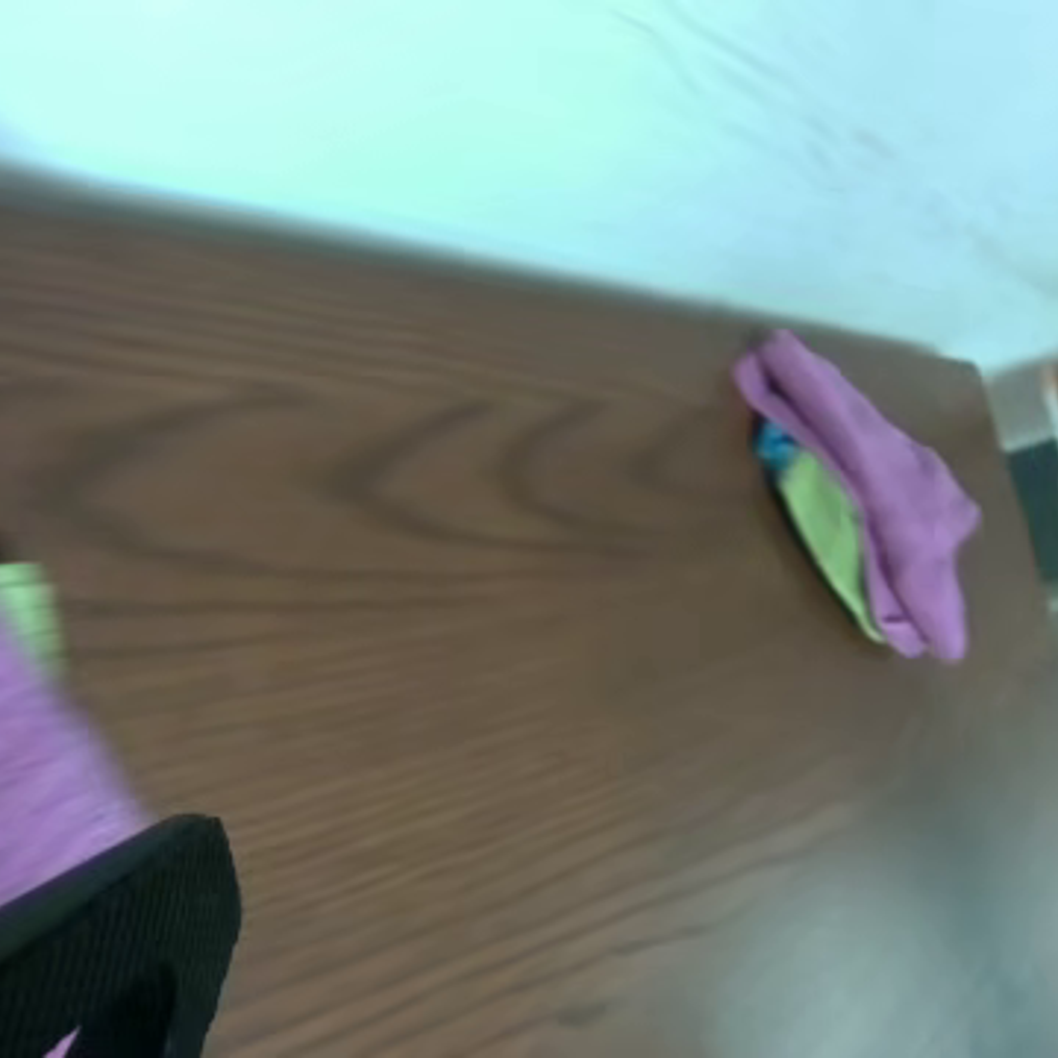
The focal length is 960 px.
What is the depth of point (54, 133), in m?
0.320
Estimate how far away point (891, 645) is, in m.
0.705
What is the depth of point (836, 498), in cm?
64.5
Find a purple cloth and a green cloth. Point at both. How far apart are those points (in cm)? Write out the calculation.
Purple cloth: pixel (891, 471), depth ≈ 65.1 cm
Green cloth: pixel (16, 589), depth ≈ 26.3 cm
Gap across the image ≈ 34.2 cm
Depth gap = 65.1 − 26.3 = 38.8 cm
Distance = √(gap across the image² + depth gap²) = √(34.2² + 38.8²) = 51.7 cm
